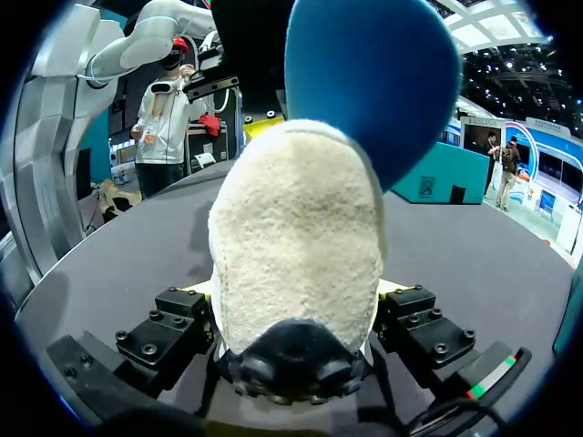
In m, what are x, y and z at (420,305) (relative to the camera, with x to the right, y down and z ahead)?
(0.054, 0.041, 0.063)

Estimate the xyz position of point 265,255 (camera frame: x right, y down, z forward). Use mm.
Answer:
(-9, 13, 53)

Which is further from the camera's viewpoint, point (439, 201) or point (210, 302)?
point (439, 201)

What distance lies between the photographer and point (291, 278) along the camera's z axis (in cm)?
5.1

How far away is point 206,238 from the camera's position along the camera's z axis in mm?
225

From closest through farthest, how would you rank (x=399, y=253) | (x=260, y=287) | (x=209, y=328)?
(x=260, y=287) < (x=209, y=328) < (x=399, y=253)

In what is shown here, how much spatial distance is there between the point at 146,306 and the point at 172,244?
0.11 meters

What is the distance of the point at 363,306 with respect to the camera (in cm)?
5.3

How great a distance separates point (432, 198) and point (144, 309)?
20.03 inches

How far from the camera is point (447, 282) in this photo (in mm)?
140

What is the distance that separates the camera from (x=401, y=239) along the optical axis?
0.735 ft

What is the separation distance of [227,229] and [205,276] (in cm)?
13.7

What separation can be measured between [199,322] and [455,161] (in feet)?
1.66

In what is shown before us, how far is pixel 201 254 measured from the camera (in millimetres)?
193

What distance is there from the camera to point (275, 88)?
0.10 m

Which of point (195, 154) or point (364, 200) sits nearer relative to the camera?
point (364, 200)

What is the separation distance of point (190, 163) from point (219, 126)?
67.7 cm

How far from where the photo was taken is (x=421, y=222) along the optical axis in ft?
0.89

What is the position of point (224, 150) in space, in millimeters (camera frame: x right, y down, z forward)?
(-1009, -828, 2513)

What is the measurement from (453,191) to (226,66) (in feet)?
1.62

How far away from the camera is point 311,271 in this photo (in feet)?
0.17

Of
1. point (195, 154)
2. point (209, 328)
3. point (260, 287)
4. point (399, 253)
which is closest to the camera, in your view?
point (260, 287)

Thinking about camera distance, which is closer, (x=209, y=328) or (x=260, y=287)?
(x=260, y=287)
